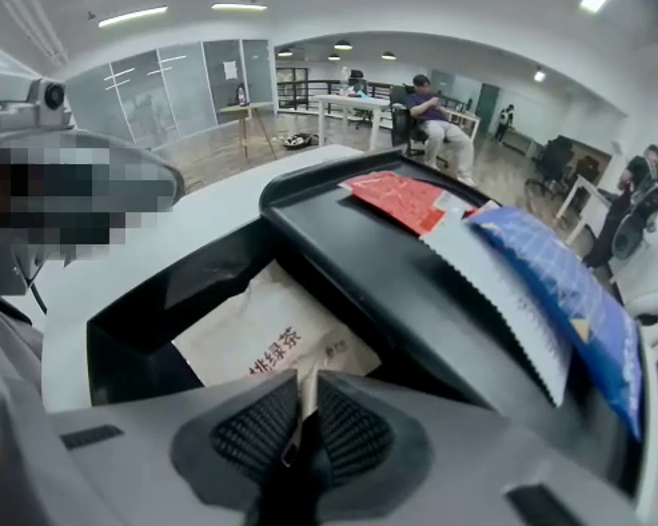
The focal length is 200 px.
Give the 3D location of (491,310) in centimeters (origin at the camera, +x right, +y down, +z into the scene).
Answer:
(6.6, 1.8, 6.9)

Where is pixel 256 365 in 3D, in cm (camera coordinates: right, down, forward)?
(-4.3, 6.2, 10.9)

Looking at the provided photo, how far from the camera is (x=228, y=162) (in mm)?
2385

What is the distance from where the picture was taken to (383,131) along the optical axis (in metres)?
3.358

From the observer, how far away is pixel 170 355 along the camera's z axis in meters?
0.104

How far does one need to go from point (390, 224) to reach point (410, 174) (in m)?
0.079

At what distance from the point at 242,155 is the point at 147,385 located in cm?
314.1

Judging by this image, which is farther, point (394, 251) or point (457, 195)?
point (457, 195)

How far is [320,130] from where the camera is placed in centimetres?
228.9

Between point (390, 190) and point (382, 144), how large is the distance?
3319mm

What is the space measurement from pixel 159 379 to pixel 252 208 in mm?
208

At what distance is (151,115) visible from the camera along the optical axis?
2646 mm

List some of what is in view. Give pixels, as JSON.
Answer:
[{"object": "beige packet", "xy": [268, 333]}]

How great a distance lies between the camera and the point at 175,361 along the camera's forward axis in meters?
0.103

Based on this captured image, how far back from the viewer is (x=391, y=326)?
6.8 centimetres

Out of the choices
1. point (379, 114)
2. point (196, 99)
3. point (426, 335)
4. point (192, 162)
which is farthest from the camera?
point (196, 99)

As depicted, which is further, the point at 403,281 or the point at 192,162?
the point at 192,162

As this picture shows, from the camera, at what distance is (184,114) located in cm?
313.9
